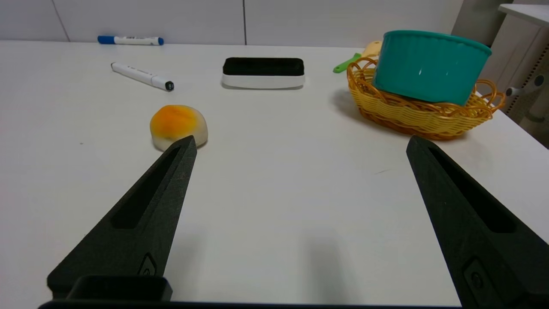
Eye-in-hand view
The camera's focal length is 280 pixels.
(1) Which is further off, the basket at (411, 113) or the spot at (344, 220)? Return JSON.
Solution: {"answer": "basket at (411, 113)"}
(2) What depth does the camera see the spot at (312, 138) at? (in inches) Return JSON.
Solution: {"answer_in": 13.4}
(3) Is the spot at (520, 294) or the saucepan at (430, 66) the nearer one? Return JSON.
Solution: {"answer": "spot at (520, 294)"}
(4) What's the distance to the spot at (67, 32) from the camera position? (in inches) Return JSON.
Solution: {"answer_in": 24.3}
(5) What's the depth of the spot at (156, 125) in this frame? (in inches) Return JSON.
Solution: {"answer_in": 11.8}
(6) Figure out the depth difference between the spot at (202, 63) and the closer spot at (367, 239)
(in inches) Return JSON.
Solution: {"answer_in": 11.6}
